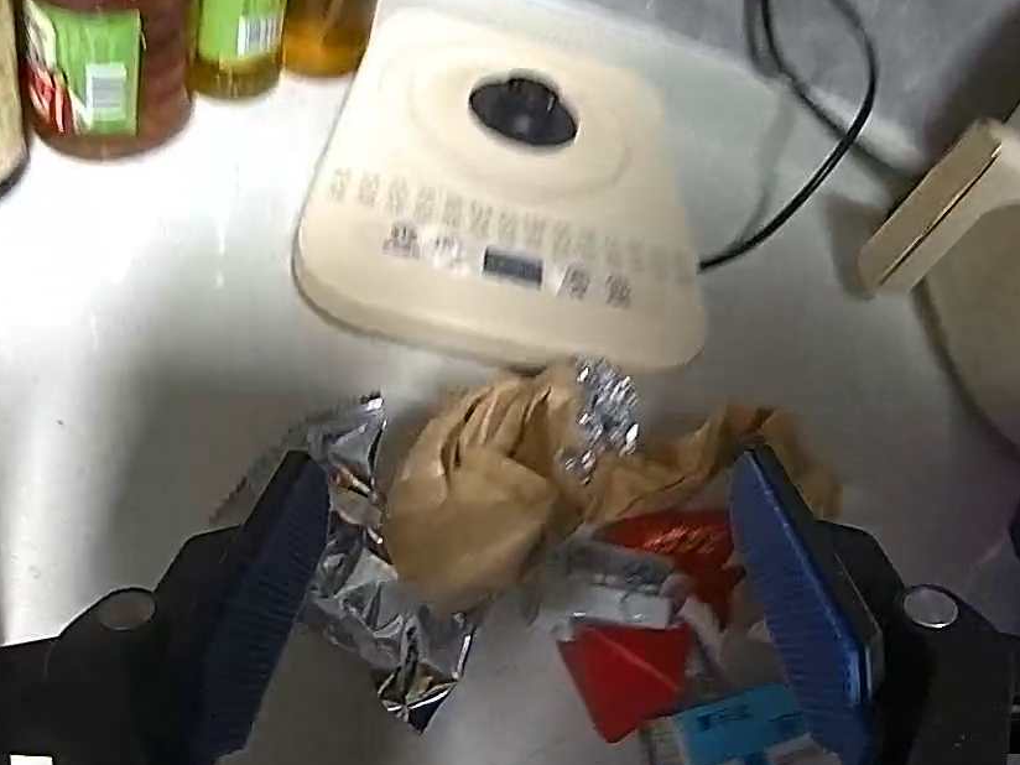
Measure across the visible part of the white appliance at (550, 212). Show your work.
True size: about 17.1 cm
Edge pixels: (327, 151), (694, 252)
Size in the image = sqrt((694 - 327)^2 + (252 - 151)^2) = 381 px
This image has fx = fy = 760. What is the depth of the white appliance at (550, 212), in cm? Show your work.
Depth = focal length * true size / size in the image = 760 * 17.1 / 381 = 34.1 cm
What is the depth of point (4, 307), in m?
0.243
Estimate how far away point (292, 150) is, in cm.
35.4
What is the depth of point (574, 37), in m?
0.444
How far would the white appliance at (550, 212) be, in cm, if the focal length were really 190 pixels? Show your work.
Depth = focal length * true size / size in the image = 190 * 17.1 / 381 = 8.5 cm
